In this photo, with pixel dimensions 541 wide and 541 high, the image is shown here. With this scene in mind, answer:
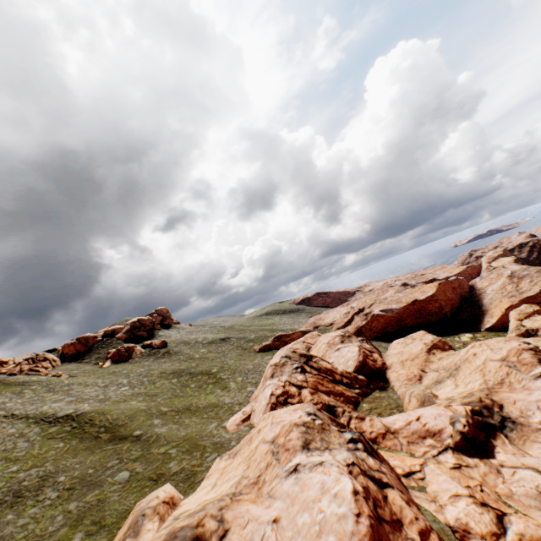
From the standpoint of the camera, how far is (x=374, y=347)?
160 feet

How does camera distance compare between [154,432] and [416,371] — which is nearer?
[154,432]

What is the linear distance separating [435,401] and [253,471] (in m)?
21.2

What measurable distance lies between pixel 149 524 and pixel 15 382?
4334 cm

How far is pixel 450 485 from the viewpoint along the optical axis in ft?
64.7

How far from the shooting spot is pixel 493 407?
2697cm

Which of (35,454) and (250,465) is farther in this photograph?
(35,454)

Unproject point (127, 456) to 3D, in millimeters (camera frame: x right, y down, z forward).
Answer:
(-14351, 18669, 27094)

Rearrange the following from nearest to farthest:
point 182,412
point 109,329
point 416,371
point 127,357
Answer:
1. point 182,412
2. point 416,371
3. point 127,357
4. point 109,329

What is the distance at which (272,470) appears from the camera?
1908 cm

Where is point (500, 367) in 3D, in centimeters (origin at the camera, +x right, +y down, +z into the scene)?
(2597, 1091, 3050)

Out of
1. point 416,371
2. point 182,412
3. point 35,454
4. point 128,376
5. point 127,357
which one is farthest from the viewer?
point 127,357

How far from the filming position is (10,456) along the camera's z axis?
89.6 ft

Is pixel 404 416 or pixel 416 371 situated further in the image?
pixel 416 371

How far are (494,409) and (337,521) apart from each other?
75.7ft

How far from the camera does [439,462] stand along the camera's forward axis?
2258 centimetres

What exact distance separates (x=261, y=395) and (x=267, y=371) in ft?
12.6

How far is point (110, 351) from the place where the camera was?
6372cm

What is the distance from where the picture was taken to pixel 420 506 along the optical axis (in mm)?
19391

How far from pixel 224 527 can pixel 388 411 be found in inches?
900

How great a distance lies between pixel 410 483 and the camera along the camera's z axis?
2150cm

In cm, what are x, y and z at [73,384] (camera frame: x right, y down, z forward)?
(-3386, 1951, 4641)

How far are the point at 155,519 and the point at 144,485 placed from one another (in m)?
6.99
